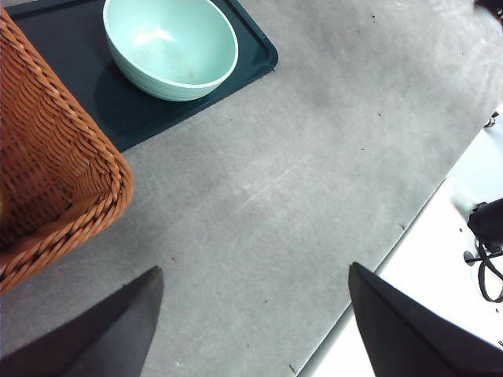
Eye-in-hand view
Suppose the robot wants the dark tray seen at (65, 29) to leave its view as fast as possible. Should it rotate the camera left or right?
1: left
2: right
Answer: 2
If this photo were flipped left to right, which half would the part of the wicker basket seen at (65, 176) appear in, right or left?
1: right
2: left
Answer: 1
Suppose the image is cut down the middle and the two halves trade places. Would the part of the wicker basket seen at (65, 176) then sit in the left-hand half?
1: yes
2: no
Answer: 2
